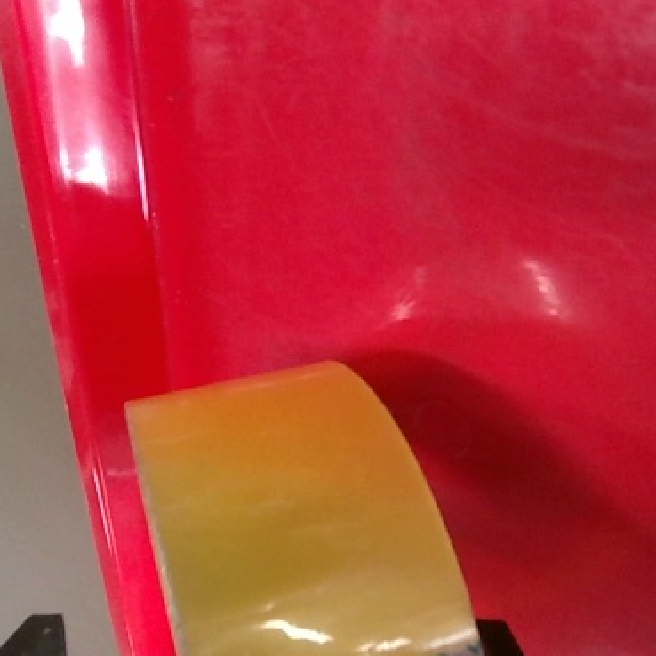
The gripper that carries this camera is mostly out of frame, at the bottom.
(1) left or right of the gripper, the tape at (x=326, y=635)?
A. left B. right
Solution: B
